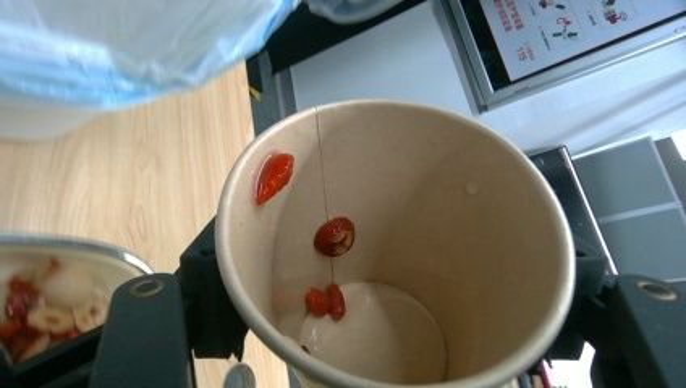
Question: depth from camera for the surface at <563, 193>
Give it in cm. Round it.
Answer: about 154 centimeters

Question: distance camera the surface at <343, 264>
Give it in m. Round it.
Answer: about 0.13 meters

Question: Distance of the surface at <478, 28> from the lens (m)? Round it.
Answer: about 1.41 meters

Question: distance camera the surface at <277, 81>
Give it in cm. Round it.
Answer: about 188 centimeters

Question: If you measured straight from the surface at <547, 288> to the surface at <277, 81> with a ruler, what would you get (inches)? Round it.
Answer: about 77 inches

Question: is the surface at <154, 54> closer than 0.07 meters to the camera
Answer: no

